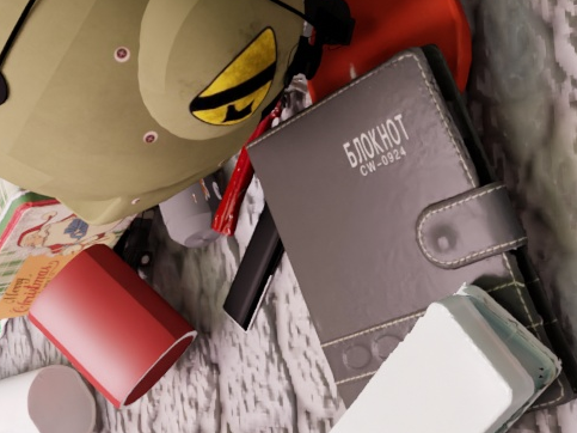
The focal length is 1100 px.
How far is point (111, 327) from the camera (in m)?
0.791
